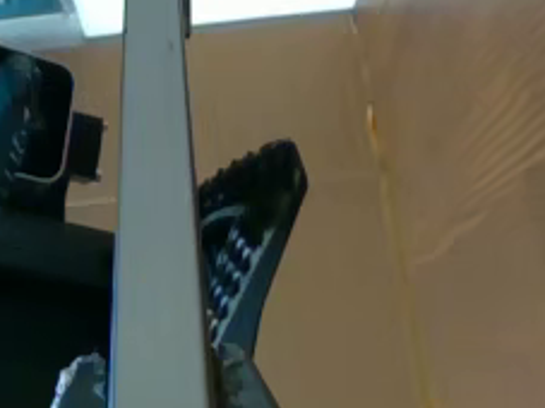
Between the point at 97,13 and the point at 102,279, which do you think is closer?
the point at 102,279

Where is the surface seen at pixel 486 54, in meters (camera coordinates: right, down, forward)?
(0.155, -0.112, 0.603)

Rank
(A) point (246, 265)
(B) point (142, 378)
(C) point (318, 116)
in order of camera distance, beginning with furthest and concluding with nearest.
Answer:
1. (C) point (318, 116)
2. (A) point (246, 265)
3. (B) point (142, 378)

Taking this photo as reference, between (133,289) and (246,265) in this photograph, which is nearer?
(133,289)

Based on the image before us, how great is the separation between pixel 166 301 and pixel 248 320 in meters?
0.09

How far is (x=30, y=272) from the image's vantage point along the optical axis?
7.72 inches

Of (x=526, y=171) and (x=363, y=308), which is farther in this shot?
(x=363, y=308)

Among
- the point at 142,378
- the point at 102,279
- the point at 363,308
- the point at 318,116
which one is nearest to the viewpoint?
the point at 142,378

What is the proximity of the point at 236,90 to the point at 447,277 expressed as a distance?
370 millimetres

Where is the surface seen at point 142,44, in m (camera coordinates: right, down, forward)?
(-0.020, -0.024, 0.116)

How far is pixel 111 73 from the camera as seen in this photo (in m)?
0.98

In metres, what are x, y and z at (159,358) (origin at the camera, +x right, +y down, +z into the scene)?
(-0.012, 0.015, 0.079)

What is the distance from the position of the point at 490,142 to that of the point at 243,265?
47.3cm

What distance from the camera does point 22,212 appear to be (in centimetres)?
21.1

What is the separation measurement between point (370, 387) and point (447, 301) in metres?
0.18

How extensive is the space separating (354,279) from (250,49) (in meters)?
0.32

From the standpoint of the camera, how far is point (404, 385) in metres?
0.90

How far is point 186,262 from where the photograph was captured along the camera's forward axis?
88 mm

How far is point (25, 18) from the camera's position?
95.8cm

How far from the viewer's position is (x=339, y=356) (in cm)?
90.3

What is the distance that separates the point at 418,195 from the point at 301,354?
8.94 inches

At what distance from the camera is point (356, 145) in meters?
0.98

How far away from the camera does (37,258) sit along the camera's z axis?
0.20 meters
